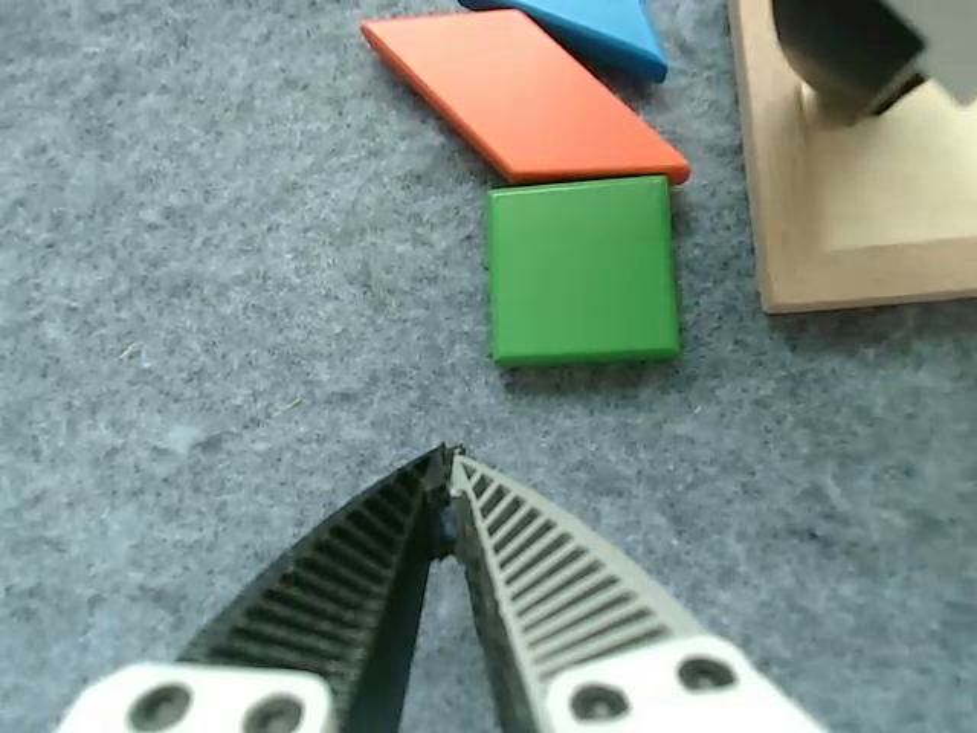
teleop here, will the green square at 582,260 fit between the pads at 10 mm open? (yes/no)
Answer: No.
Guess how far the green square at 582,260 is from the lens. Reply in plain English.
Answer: Maybe 130 mm.
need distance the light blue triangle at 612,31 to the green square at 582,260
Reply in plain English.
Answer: Straight line: 46 mm.
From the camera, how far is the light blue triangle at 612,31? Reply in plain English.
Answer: Roughly 135 mm from the viewpoint.
